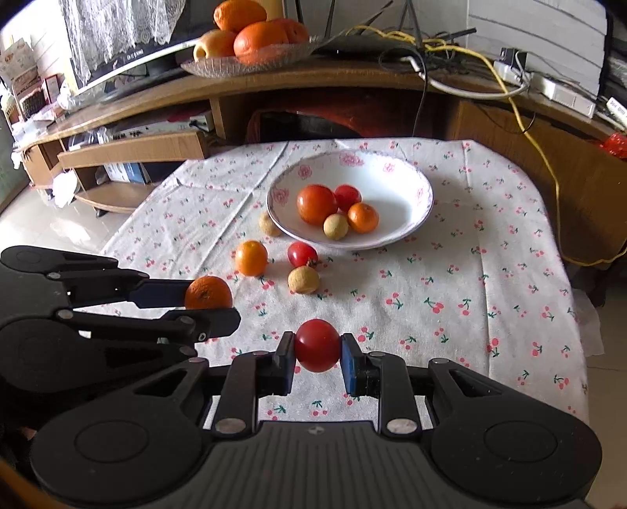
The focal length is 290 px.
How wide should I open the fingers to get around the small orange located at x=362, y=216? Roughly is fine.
about 3 centimetres
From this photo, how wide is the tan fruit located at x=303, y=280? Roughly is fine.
about 3 centimetres
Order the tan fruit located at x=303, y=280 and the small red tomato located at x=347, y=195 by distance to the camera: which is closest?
the tan fruit
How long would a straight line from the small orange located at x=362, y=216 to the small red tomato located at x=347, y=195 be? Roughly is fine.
about 4 centimetres
